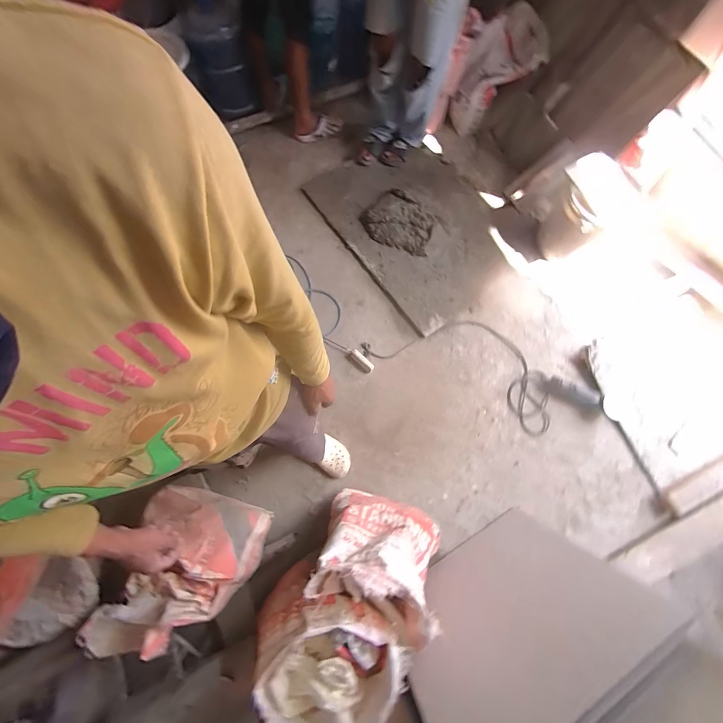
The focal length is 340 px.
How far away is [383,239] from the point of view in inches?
60.27

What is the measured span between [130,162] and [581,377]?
1.610 meters

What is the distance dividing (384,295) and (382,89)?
32.95 inches

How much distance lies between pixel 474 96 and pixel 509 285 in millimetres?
895

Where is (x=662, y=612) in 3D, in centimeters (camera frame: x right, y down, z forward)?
(69.0, 57.5, 78.5)

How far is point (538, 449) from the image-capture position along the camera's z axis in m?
1.359

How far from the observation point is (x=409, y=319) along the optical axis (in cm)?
146.8

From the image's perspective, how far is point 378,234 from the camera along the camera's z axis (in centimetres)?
153.8

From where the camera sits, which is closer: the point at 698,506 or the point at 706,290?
the point at 698,506

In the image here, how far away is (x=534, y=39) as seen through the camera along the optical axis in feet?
4.875

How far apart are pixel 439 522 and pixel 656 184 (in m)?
1.679

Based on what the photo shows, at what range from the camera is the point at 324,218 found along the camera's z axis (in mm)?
1591

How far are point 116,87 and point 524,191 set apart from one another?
185.5cm

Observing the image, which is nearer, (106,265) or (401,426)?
(106,265)

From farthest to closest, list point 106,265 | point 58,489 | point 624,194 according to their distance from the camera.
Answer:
point 624,194 > point 58,489 > point 106,265

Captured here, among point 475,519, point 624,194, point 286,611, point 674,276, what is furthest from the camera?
point 674,276

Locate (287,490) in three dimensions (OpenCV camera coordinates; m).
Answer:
(-0.279, 0.485, 1.292)

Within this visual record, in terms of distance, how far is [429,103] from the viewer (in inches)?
56.07

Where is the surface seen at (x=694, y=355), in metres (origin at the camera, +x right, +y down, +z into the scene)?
(1.452, -0.025, 1.494)

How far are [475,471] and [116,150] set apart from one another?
138.7cm

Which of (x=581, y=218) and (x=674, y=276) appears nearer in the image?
(x=581, y=218)

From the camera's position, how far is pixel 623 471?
4.335 ft

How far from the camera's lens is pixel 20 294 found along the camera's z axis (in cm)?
14.5
